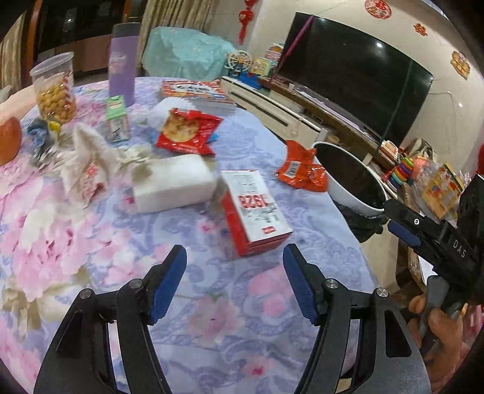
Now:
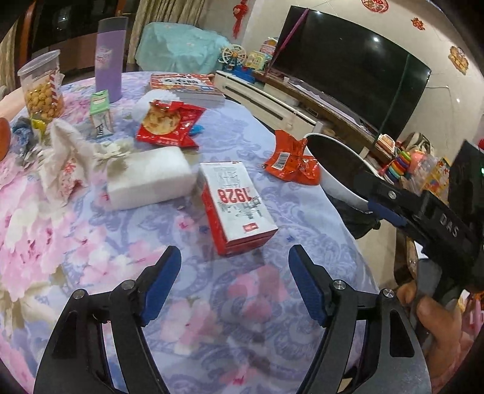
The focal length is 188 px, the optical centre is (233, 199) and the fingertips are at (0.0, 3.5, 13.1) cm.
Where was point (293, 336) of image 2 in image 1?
[306, 330]
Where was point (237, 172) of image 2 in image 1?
[255, 180]
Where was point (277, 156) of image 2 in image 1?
[288, 164]
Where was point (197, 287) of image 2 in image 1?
[220, 284]
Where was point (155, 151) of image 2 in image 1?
[178, 158]
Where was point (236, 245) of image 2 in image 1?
[256, 247]
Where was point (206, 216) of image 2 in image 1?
[225, 220]
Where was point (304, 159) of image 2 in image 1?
[312, 167]
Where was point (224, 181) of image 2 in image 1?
[244, 188]
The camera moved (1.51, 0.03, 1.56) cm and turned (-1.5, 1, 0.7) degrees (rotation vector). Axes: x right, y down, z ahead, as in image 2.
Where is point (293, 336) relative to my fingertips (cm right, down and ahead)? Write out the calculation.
Same point in image 1: (306, 330)
Lens distortion: significant, but it mostly cancels in the depth
Corrected for the turn = (306, 330) rotated by (1.5, -1, -0.7) degrees = (303, 321)
Parallax in y = 321 - 336 = -15 px
Pixels from centre = 321 - 199 = 122 px
Depth = (focal length * move down - pixels from centre * move ahead) / parallax = (188 * 0.03 - 122 * 1.56) / (-15) = (5.64 - 190.32) / (-15) = -184.68 / (-15) = 12.3 cm
Right of the camera: about 5.2 cm
Down from the camera: about 11.8 cm
Offset = (right, down, depth) - fingertips = (5.2, 11.8, 12.3) - (0.0, 3.5, 13.1) = (5.2, 8.3, -0.8) cm
Between the fingers? no
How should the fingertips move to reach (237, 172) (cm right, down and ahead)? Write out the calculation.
Same point in image 1: (255, 180)
Lens distortion: small
Corrected for the turn = (255, 180) rotated by (1.5, -1, -0.7) degrees = (251, 175)
Parallax in x = 251 - 237 = 14 px
Pixels from centre = 251 - 233 = 18 px
Depth = (focal length * move right - pixels from centre * move ahead) / parallax = (188 * 1.51 - 18 * 1.56) / 14 = (283.88 - 28.08) / 14 = 255.8 / 14 = 18.3 cm
Right of the camera = (x - centre x) * depth / focal length = (237 - 233) * 18.3 / 188 = 0.4 cm
Down from the camera = (y - centre y) * depth / focal length = (172 - 199) * 18.3 / 188 = -2.6 cm
Offset = (right, down, depth) - fingertips = (0.4, -2.6, 18.3) - (0.0, 3.5, 13.1) = (0.4, -6.1, 5.2) cm
Between the fingers? no
